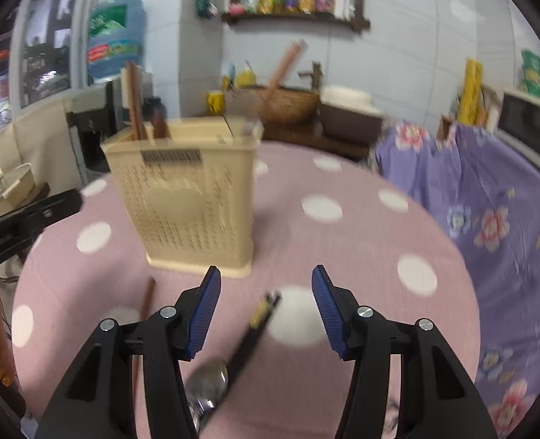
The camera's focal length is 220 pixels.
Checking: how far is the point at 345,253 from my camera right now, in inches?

11.0

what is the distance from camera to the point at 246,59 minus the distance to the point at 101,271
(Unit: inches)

28.7

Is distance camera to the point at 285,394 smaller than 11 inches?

yes

